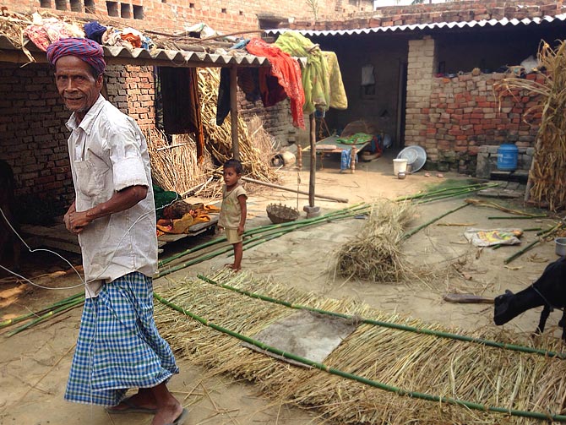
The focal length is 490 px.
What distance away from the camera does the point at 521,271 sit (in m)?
4.85

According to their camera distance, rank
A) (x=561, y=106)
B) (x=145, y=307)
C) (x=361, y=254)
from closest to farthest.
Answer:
(x=145, y=307) → (x=361, y=254) → (x=561, y=106)

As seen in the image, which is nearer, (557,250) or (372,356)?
(372,356)

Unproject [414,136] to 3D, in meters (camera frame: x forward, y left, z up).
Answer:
(10.92, -2.95, 1.71)

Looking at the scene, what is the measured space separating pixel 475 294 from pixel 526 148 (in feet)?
20.2

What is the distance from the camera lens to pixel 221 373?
3.12 meters

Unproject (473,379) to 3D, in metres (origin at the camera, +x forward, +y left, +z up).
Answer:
(2.79, -1.09, -0.96)

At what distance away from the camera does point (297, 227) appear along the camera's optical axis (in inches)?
257

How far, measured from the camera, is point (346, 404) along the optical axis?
8.68ft

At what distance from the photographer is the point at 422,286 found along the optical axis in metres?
4.56

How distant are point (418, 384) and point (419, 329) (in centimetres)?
57

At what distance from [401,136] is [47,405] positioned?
1212cm

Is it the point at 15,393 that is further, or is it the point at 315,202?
the point at 315,202

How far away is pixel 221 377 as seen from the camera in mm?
3100

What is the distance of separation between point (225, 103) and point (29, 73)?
262cm

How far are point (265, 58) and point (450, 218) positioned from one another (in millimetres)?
3382

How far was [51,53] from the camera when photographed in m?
2.16

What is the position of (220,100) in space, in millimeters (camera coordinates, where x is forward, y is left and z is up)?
(6328, 818, 1461)

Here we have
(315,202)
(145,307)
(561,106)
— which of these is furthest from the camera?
(315,202)

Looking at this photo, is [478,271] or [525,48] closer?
[478,271]

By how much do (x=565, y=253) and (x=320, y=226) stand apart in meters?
2.89

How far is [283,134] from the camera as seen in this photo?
12.6 m

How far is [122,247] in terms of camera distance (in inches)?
89.2
